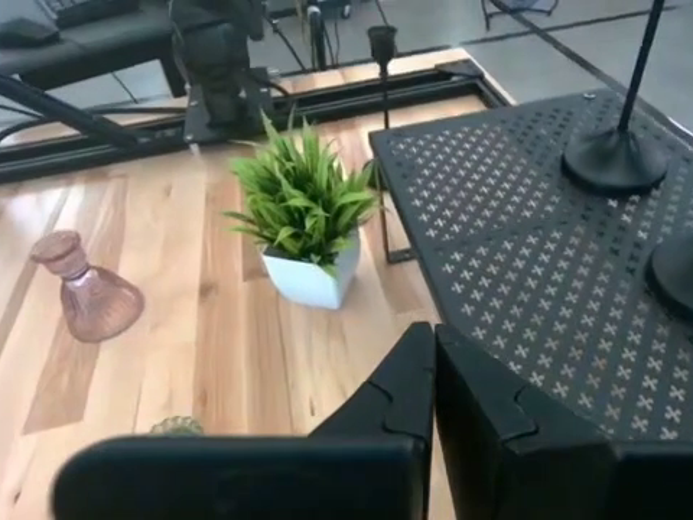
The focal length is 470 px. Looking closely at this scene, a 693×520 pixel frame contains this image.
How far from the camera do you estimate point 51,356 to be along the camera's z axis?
1.406 feet

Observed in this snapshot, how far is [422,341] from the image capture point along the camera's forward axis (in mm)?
90

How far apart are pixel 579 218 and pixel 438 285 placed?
0.104 meters

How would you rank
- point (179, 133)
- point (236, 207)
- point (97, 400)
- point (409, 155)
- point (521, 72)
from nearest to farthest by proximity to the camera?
1. point (409, 155)
2. point (97, 400)
3. point (236, 207)
4. point (179, 133)
5. point (521, 72)

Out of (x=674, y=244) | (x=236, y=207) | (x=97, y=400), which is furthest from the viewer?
(x=236, y=207)

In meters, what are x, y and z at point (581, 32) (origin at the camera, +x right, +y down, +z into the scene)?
(1.306, -1.266, 2.486)

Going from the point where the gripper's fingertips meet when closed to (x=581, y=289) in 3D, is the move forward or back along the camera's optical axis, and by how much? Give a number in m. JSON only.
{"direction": "forward", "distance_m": 0.131}

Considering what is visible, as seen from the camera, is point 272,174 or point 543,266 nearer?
point 543,266

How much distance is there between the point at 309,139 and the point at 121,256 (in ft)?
0.903

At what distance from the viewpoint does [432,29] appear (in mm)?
2745

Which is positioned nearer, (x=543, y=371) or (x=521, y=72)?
(x=543, y=371)

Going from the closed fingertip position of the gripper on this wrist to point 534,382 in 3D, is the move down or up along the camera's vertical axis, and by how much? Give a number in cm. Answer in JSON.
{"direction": "down", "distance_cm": 3.7}

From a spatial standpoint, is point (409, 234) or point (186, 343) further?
point (186, 343)

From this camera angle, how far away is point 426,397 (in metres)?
0.068

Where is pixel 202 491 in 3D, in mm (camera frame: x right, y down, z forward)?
(-11, 17, 36)

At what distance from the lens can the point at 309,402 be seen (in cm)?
36.1

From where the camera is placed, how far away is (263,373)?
385 millimetres

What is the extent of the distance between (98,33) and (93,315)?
62.4 cm

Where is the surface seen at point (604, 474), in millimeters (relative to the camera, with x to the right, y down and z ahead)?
(20, 16, 34)

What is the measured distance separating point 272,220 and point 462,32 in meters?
2.764

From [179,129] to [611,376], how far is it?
24.09 inches

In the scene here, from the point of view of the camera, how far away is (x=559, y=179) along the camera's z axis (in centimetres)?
30.5

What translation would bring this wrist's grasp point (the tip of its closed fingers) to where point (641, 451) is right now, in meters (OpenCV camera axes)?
(0.001, -0.004, -0.075)

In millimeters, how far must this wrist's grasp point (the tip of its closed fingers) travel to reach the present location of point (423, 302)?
310

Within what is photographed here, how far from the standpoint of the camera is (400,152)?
0.348m

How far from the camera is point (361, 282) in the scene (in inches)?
17.38

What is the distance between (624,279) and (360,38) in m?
2.818
